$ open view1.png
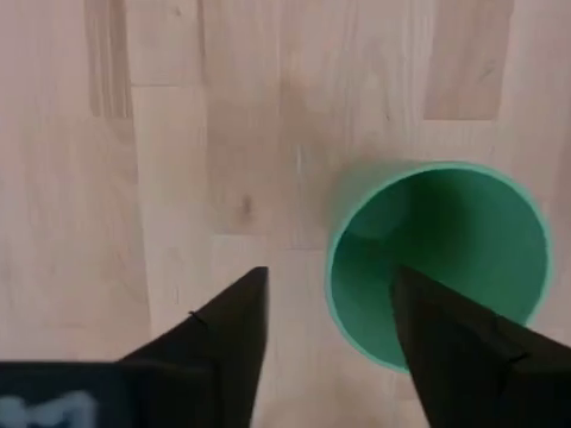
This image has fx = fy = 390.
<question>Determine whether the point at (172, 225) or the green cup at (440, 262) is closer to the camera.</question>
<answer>That's the green cup at (440, 262).</answer>
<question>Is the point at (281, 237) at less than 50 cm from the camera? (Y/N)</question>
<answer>Y.</answer>
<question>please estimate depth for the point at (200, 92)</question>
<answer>Estimated at 24.4 cm.</answer>
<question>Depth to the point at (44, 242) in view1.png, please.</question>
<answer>Around 27.2 cm.</answer>
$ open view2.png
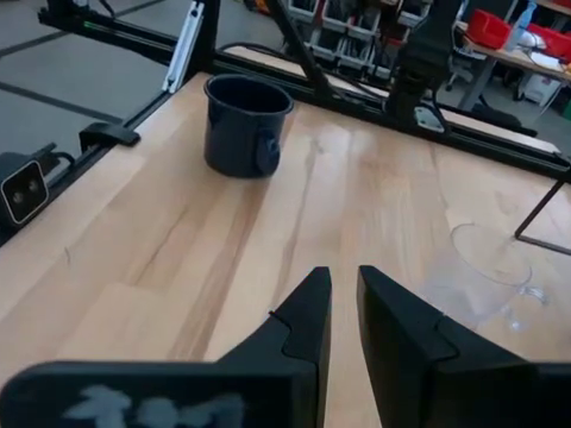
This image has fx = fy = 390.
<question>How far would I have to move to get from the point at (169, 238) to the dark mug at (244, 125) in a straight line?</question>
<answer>My estimate is 14.0 cm.</answer>
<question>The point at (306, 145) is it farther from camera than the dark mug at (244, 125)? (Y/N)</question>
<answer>Y.</answer>
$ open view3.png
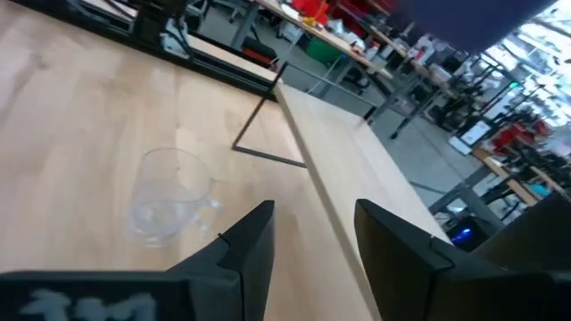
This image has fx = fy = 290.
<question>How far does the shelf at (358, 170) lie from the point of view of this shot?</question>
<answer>Close to 36.8 cm.</answer>
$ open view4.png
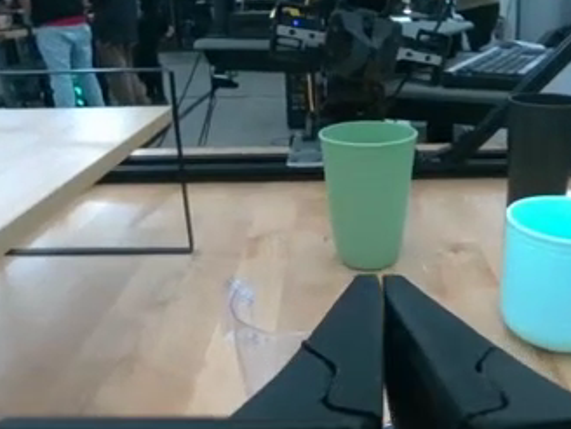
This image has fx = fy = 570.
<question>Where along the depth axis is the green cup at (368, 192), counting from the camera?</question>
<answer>47.8 cm or so.</answer>
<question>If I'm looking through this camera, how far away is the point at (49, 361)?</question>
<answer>41.4 cm.</answer>
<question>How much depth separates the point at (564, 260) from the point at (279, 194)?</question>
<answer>Just about 37.0 cm.</answer>
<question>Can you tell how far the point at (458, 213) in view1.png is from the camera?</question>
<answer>The camera is 20.0 cm from the point at (458, 213) in view1.png.</answer>
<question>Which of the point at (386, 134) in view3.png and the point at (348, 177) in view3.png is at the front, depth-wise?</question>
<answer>The point at (348, 177) in view3.png is nearer.</answer>
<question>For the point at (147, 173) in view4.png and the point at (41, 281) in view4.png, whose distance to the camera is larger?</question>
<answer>The more distant is the point at (147, 173) in view4.png.</answer>
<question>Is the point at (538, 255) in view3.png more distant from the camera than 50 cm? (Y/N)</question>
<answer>N.</answer>
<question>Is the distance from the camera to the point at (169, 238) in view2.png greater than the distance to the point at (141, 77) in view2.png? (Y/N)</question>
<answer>N.</answer>
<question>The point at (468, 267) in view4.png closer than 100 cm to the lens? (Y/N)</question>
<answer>Y.</answer>
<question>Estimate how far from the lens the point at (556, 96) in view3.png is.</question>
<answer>Maybe 367.9 cm.</answer>
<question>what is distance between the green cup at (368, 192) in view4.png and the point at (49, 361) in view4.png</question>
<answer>About 27.5 cm, straight-line.</answer>
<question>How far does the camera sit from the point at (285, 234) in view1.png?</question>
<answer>Depth: 26.8 cm.</answer>
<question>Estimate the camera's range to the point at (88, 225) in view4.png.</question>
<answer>Around 65.5 cm.</answer>
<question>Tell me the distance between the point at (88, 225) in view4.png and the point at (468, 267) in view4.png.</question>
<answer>The distance is about 41.9 cm.</answer>
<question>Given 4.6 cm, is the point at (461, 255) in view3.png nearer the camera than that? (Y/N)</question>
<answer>N.</answer>
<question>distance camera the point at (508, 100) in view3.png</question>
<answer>401.2 cm.</answer>
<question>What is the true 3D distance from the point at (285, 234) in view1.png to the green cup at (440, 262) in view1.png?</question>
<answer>It comes to 10.5 cm.</answer>
